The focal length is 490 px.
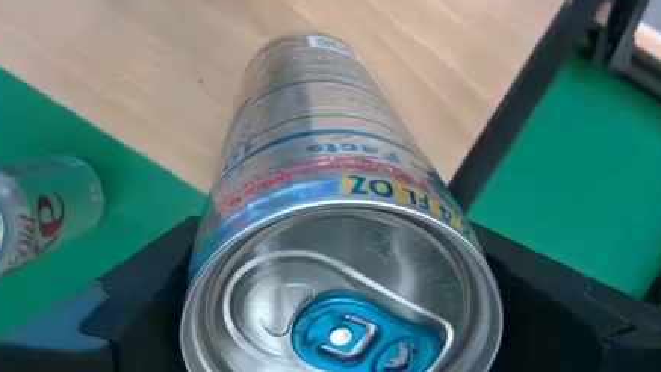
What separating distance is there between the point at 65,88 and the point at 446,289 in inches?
8.31

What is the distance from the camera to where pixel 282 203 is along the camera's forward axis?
7.2 cm

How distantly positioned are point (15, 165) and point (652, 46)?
0.447 m

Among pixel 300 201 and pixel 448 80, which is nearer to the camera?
pixel 300 201

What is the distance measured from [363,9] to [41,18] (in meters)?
0.152

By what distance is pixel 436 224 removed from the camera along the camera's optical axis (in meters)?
0.074

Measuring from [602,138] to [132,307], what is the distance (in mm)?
399

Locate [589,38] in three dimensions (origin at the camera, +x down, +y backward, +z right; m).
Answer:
(-0.106, -0.361, 0.185)

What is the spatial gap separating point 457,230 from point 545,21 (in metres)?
0.189

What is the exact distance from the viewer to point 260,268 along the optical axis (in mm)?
77

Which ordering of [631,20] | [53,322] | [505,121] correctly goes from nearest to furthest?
1. [53,322]
2. [505,121]
3. [631,20]

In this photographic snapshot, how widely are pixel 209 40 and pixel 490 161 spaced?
0.441 feet

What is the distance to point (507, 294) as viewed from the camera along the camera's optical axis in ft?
0.265

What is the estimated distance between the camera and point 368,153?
0.083 meters

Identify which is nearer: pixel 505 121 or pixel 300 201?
pixel 300 201

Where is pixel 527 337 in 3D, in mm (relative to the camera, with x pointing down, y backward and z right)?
(23, -77, 29)

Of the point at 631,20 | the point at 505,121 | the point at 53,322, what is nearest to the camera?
the point at 53,322

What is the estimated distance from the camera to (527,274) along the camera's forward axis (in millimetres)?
79

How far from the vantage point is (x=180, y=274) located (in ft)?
0.255

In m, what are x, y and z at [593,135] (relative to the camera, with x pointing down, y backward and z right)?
(-0.039, -0.384, 0.198)

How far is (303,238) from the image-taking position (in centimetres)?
7.6

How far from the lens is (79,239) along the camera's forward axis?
373mm
